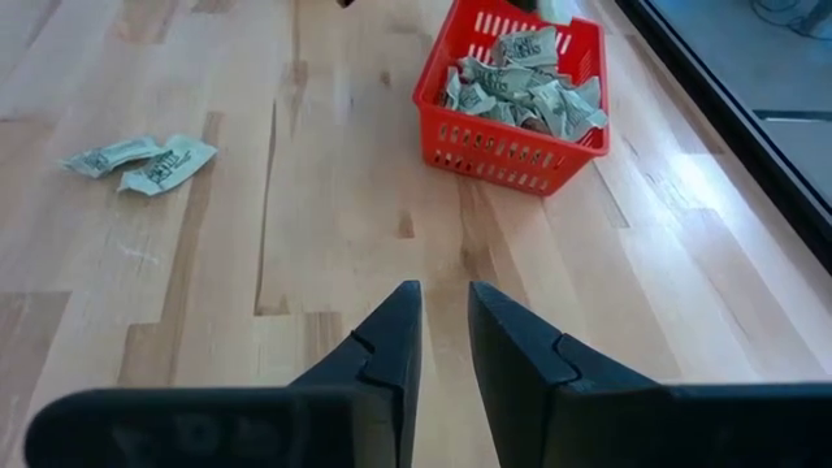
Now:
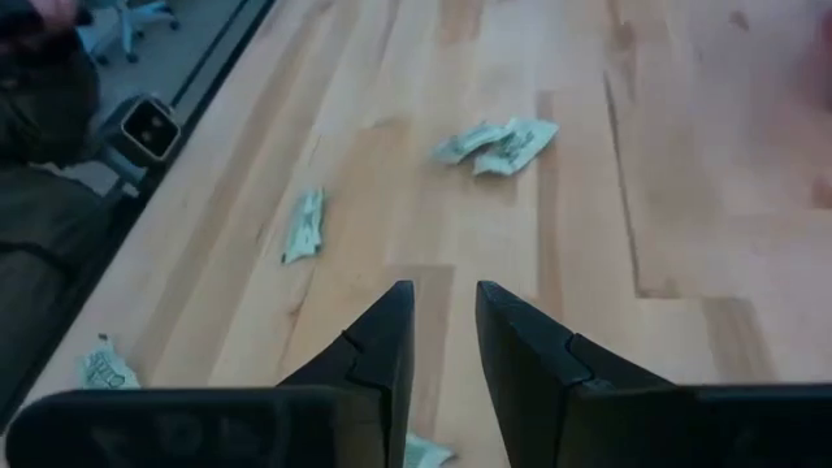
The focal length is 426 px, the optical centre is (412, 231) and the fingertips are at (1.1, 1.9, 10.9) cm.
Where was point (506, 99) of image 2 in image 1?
[174, 114]
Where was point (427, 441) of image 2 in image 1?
out of view
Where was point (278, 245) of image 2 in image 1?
out of view
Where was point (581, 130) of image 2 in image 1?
[241, 155]
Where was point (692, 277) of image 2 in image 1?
[301, 295]
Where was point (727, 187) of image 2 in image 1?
[345, 218]
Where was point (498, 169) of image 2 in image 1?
[138, 188]
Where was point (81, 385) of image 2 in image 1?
out of view
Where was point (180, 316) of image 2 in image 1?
out of view
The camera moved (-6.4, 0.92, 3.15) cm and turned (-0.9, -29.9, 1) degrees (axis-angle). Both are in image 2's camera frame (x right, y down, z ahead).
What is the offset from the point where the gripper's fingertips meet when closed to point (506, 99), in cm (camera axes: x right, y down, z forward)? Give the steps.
In image 1: (174, 114)
Lens distortion: small
Without the rotation = (174, 114) rotated by (0.9, 29.9, -1) degrees = (415, 124)
Shift in x = 415 - 506 = -91 px
Pixels from centre = 415 - 412 = 3 px
Depth = (focal length * move right - pixels from centre * move ahead) / shift = (426 * (-6.4) - 3 * 3.15) / (-91) = (-2726.4 - 9.45) / (-91) = -2735.85 / (-91) = 30.1 cm
Right of the camera = (x - centre x) * depth / focal length = (506 - 412) * 30.1 / 426 = 6.6 cm
Down from the camera = (y - centre y) * depth / focal length = (99 - 231) * 30.1 / 426 = -9.3 cm
From the fingertips = (right, down, depth) - fingertips = (6.6, -9.3, 30.1) - (1.1, 1.9, 10.9) = (5.5, -11.2, 19.2) cm
Is that point where the fingertips would close? no
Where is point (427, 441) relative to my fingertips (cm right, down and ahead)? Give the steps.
In image 1: out of view, so can't triangulate
Depth by eye: about 18.2 cm
Right of the camera = (x - centre x) * depth / focal length = (427 - 412) * 18.2 / 426 = 0.6 cm
Down from the camera = (y - centre y) * depth / focal length = (441 - 231) * 18.2 / 426 = 9.0 cm
From the fingertips = (right, down, depth) - fingertips = (0.6, 9.0, 18.2) - (1.1, 1.9, 10.9) = (-0.5, 7.1, 7.3) cm
Is that point where the fingertips would close? no
